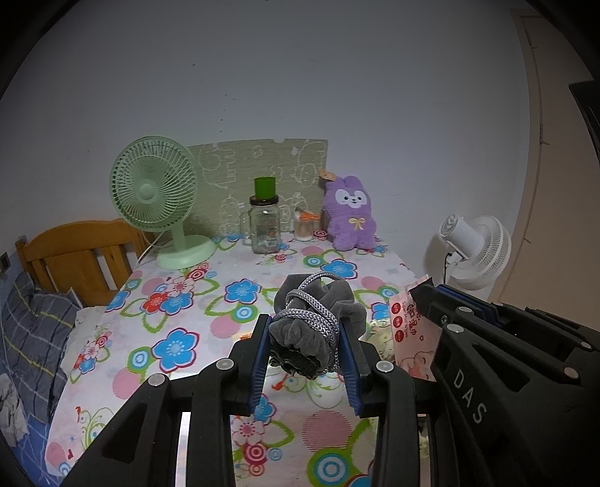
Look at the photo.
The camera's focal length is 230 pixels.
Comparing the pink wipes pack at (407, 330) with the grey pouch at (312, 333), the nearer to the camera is the grey pouch.
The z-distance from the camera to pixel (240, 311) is 16 in.
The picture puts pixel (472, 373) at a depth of 2 in.
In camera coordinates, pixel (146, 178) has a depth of 14 in.
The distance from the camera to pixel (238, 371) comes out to 3 in.
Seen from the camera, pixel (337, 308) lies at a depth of 4 in.
